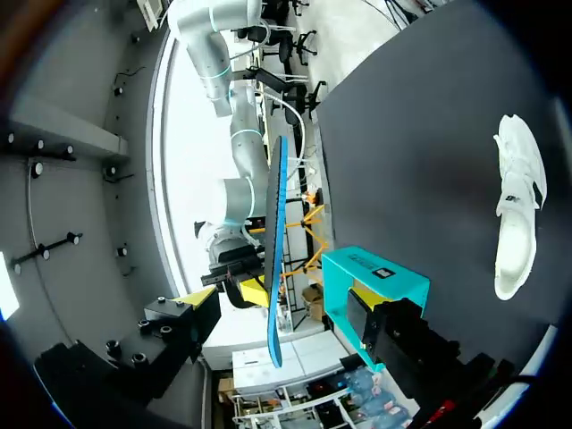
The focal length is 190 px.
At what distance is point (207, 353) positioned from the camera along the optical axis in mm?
2718

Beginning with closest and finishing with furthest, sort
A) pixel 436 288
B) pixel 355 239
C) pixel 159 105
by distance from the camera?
pixel 436 288
pixel 355 239
pixel 159 105

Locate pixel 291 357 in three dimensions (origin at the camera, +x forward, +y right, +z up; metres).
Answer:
(2.475, 0.127, -2.260)

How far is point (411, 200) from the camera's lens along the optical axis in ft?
1.394

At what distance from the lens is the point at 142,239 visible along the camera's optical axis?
2467mm

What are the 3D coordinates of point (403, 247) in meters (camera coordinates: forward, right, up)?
(0.476, 0.354, -0.082)

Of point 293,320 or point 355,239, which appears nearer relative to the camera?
point 355,239

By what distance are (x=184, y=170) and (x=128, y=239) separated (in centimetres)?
155.6

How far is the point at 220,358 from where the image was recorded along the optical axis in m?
2.777

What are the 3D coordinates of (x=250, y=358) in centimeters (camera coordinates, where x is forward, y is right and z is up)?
(254.7, -56.9, -238.2)

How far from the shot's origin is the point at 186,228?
9.807ft

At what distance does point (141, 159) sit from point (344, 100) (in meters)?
3.095

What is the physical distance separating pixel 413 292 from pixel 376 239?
10.64 inches

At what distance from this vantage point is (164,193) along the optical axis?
2.743 meters

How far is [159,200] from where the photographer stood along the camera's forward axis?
2.478 m

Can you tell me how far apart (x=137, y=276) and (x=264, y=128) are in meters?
3.274

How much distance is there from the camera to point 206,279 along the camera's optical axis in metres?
0.247

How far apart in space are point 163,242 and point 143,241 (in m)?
0.391

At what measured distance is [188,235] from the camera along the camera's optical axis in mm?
3014

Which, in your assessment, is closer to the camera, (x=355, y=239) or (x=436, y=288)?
(x=436, y=288)

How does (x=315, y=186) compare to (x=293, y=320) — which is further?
(x=293, y=320)

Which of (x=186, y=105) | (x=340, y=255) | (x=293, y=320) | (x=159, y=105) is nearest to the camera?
(x=340, y=255)

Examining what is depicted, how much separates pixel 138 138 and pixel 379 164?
134.10 inches
